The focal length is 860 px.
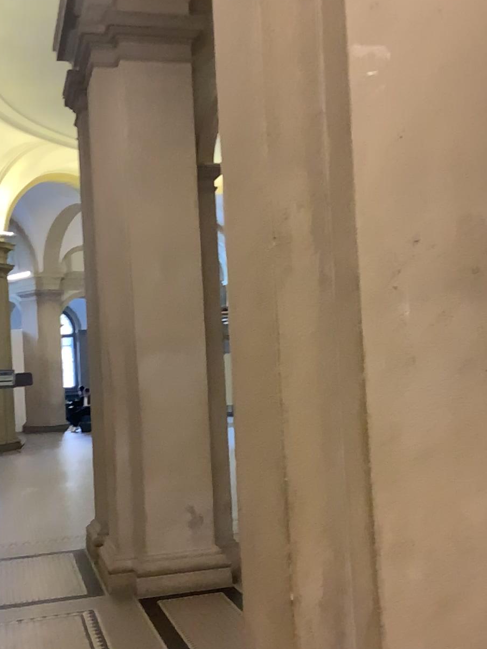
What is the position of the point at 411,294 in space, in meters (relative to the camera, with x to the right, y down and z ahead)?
(0.47, -0.09, 2.42)

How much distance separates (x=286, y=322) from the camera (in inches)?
101

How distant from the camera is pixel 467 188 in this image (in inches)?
97.8

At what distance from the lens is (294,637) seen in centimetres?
251

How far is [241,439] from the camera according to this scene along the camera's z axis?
2781 millimetres

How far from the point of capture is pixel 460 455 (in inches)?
95.7

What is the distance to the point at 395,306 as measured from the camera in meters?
2.40

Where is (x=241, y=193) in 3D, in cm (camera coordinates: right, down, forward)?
(-1, -40, 265)

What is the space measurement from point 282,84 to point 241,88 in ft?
0.41

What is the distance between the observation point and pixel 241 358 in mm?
2701

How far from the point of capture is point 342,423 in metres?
2.45

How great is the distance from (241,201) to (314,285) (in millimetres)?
363

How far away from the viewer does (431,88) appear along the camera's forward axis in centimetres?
247

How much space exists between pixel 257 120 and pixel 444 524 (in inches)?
51.0

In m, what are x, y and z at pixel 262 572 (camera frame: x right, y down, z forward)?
(0.06, 0.79, 2.72)
